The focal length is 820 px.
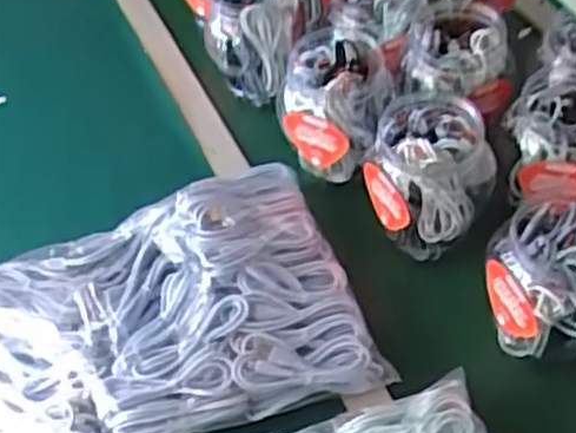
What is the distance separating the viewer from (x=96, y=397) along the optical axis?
0.67 m

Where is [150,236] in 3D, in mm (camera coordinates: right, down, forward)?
(-133, 19, 791)

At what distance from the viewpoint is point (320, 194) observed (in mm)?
871

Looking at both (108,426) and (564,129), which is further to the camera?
(564,129)

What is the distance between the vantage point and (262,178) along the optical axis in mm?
825

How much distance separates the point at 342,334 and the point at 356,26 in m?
0.34

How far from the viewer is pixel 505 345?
72.7 cm

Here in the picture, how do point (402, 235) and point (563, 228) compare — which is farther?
point (402, 235)

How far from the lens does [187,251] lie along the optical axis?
2.561ft

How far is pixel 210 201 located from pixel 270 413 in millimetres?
218

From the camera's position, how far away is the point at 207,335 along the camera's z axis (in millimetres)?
703

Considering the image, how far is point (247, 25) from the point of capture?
0.86m

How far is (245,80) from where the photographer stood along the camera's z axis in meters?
0.94

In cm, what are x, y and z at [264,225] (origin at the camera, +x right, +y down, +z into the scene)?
(-2.2, 0.9, 78.0)

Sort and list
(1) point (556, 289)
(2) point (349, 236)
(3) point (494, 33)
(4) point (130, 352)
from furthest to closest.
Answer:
1. (2) point (349, 236)
2. (3) point (494, 33)
3. (4) point (130, 352)
4. (1) point (556, 289)

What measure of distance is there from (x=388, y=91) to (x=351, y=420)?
30.8 cm

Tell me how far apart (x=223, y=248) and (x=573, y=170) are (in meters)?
0.32

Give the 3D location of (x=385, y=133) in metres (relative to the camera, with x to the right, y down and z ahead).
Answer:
(0.089, -0.075, 0.738)

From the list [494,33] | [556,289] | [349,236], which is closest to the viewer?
[556,289]

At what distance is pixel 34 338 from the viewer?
72.4cm

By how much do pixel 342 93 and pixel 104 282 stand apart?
0.941 feet

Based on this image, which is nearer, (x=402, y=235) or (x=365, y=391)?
(x=365, y=391)
